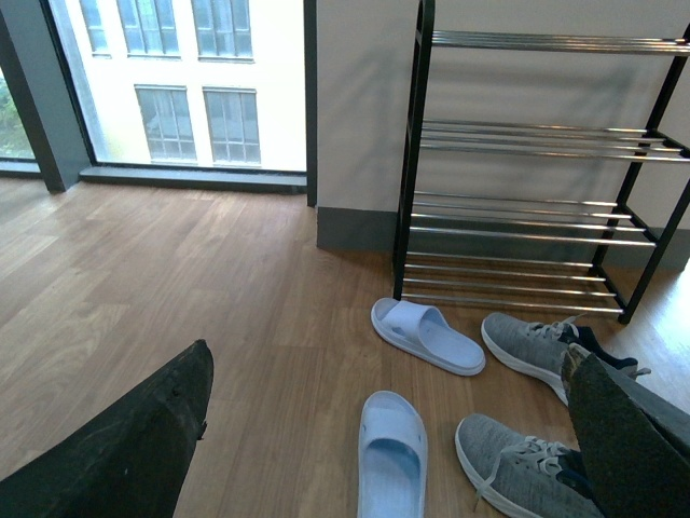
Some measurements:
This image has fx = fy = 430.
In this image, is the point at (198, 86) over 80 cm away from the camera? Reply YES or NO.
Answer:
YES
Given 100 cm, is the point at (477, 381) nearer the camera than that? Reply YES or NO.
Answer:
YES
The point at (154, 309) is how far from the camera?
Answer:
89.5 cm
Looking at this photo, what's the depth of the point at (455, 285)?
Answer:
94.8 cm
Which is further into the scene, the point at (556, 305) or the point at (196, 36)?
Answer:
the point at (196, 36)
